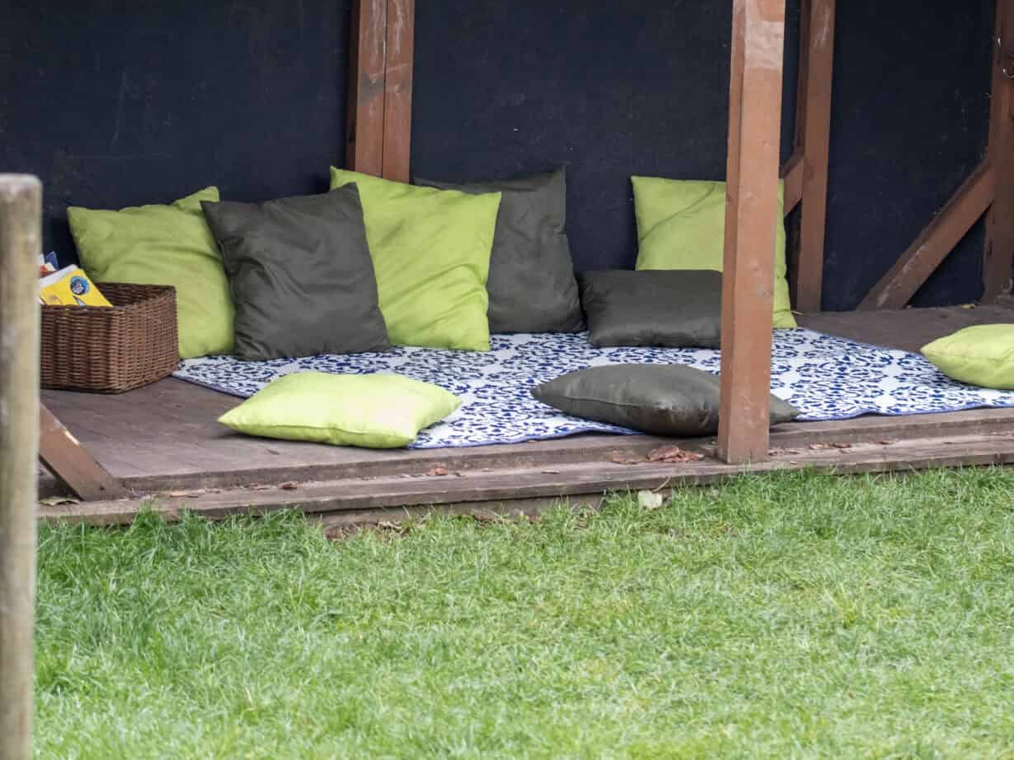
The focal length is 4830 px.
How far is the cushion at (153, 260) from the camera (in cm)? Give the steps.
Edge pixels: (158, 204), (181, 357)
Physical size ≈ 30.5 cm
Size in the image = √((181 - 158)² + (357 - 204)²) = 155 px
Depth = focal length × physical size / size in the image = 4830 × 30.5 / 155 = 950.4 cm
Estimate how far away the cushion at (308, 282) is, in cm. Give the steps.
Edge pixels: (279, 198), (312, 356)
Physical size ≈ 32.3 cm
Size in the image = √((312 - 279)² + (356 - 198)²) = 161 px
Depth = focal length × physical size / size in the image = 4830 × 32.3 / 161 = 969.0 cm
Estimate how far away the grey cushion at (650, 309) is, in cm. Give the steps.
Edge pixels: (582, 306), (721, 309)
Physical size ≈ 28.8 cm
Size in the image = √((721 - 582)² + (309 - 306)²) = 139 px
Depth = focal length × physical size / size in the image = 4830 × 28.8 / 139 = 1000.7 cm
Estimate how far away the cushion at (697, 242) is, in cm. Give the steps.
Edge pixels: (636, 251), (785, 251)
Physical size ≈ 31.4 cm
Size in the image = 785 - 636 = 149 px
Depth = focal length × physical size / size in the image = 4830 × 31.4 / 149 = 1017.9 cm
